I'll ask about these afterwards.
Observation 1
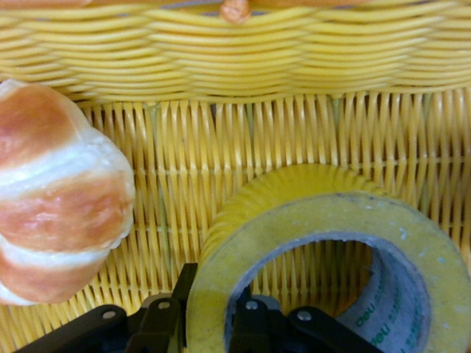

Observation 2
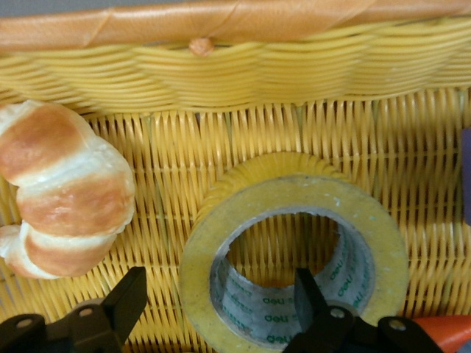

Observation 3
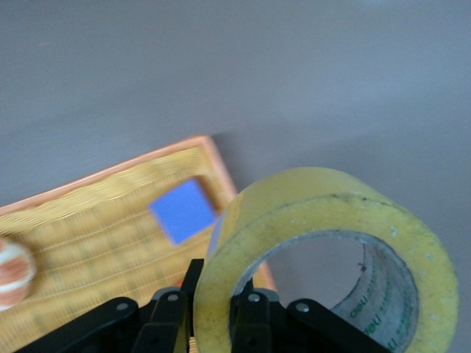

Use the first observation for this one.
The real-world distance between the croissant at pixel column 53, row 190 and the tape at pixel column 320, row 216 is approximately 9 centimetres.
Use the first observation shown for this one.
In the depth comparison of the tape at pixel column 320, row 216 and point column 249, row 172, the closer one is the tape at pixel column 320, row 216.
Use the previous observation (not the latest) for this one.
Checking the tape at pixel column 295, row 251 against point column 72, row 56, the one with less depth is point column 72, row 56.
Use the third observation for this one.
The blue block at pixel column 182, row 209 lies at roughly 34 centimetres from the camera.
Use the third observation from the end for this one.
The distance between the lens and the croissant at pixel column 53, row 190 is 11 centimetres.
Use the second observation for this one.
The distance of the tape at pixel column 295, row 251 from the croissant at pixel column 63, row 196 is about 14 centimetres.
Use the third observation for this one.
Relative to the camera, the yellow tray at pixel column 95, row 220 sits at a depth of 40 centimetres.
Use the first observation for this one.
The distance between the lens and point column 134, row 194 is 14 centimetres.
